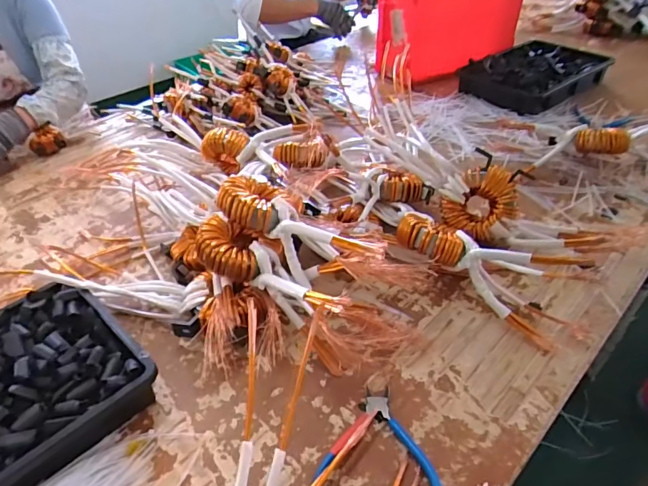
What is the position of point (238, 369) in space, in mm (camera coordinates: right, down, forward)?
(-109, 162, 570)

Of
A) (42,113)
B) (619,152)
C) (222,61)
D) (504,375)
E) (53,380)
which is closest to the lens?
(53,380)

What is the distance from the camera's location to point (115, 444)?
50.1 centimetres

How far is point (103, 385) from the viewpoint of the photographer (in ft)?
1.61

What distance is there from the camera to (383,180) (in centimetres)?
73.3

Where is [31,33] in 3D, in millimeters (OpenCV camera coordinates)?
(-693, -496, 1057)

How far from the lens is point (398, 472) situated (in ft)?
1.51

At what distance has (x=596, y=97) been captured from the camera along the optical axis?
1.11 m

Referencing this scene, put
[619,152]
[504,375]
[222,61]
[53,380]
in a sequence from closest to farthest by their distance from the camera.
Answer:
[53,380] → [504,375] → [619,152] → [222,61]

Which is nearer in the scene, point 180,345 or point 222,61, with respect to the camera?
point 180,345

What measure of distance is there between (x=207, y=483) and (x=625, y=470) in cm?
96.3

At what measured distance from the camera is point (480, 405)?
514 mm

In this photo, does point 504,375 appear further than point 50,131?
No

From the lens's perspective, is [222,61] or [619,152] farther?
[222,61]

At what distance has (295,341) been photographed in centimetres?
59.8

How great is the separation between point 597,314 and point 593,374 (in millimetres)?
756

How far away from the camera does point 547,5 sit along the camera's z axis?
5.365ft

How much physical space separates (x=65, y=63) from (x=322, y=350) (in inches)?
39.36

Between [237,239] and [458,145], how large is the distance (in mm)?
564

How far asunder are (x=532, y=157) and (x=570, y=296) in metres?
0.39

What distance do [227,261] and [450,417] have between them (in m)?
0.32

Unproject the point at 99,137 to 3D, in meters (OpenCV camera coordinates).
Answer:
(-0.545, -0.257, 1.083)

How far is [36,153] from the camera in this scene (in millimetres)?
1018
